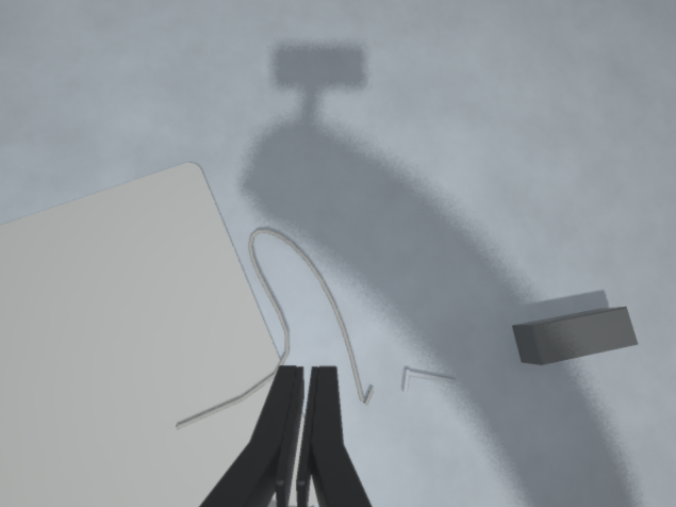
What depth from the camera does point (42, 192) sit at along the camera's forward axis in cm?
30.0

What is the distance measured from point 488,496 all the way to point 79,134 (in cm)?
44.2

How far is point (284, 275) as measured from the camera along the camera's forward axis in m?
0.31

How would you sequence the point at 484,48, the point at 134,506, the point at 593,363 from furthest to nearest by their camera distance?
the point at 484,48, the point at 593,363, the point at 134,506

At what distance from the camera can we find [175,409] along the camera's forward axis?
279 mm

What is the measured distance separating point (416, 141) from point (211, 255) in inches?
8.33

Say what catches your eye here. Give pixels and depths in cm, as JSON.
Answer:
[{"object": "block", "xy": [574, 336], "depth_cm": 30.4}, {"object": "hex key", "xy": [424, 376], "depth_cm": 30.7}]

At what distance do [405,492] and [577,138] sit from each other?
0.36 m

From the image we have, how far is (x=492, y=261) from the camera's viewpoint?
13.39 inches

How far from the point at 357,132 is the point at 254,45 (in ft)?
0.41

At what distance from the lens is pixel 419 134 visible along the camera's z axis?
1.170 ft

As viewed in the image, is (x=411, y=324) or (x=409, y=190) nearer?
(x=411, y=324)

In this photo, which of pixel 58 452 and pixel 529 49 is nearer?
pixel 58 452

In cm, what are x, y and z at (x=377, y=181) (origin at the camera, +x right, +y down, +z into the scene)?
(3.5, -6.5, 34.1)

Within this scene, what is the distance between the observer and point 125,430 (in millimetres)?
272

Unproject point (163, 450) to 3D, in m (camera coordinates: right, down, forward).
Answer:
(-0.126, 0.141, 0.273)

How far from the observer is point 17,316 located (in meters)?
0.28

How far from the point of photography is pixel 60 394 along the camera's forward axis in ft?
0.89
